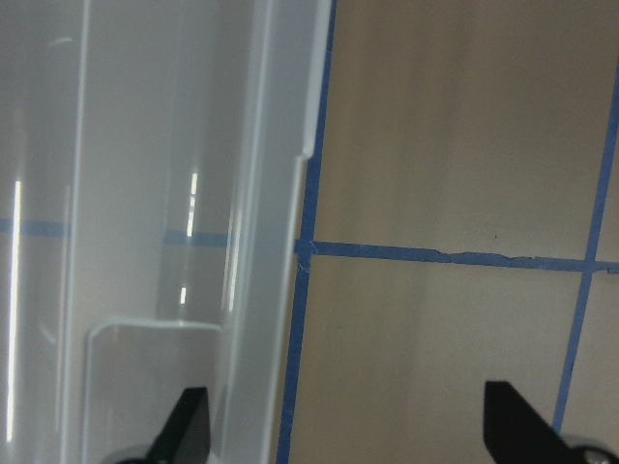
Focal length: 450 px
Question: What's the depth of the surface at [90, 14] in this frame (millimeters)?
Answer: 281 millimeters

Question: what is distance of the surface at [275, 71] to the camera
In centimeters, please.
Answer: 30.5 centimeters

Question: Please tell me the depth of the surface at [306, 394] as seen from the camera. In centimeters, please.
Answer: 35.0 centimeters

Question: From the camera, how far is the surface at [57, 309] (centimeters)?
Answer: 30.8 centimeters

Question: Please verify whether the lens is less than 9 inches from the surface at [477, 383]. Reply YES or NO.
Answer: NO

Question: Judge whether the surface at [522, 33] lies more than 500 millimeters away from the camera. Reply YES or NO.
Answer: NO

